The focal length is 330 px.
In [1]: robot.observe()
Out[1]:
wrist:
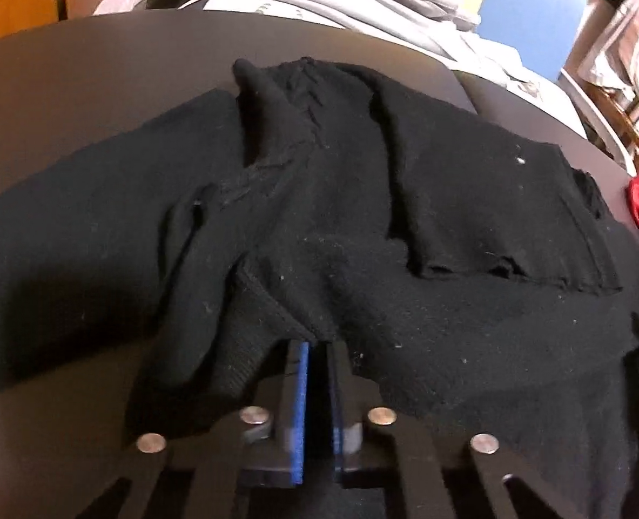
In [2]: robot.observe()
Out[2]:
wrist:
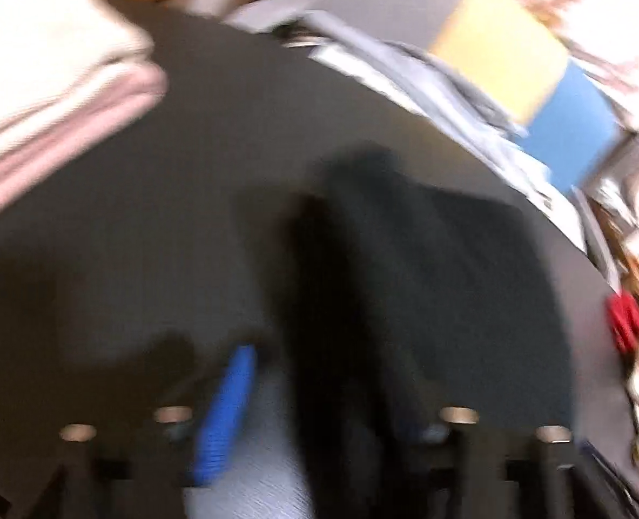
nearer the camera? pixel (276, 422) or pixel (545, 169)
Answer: Pixel (276, 422).
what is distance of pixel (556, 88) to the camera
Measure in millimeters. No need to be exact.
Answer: 798 millimeters.
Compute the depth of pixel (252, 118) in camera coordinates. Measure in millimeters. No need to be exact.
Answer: 248 millimeters.
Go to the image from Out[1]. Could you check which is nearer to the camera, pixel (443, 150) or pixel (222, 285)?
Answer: Pixel (222, 285).
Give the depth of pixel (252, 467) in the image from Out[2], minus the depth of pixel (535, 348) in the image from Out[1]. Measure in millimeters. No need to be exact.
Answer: -40 millimeters.
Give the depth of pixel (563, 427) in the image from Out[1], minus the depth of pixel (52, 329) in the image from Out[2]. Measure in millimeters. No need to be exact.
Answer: 28 millimeters.
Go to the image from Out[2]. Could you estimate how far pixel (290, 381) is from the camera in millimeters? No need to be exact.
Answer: 141 millimeters.
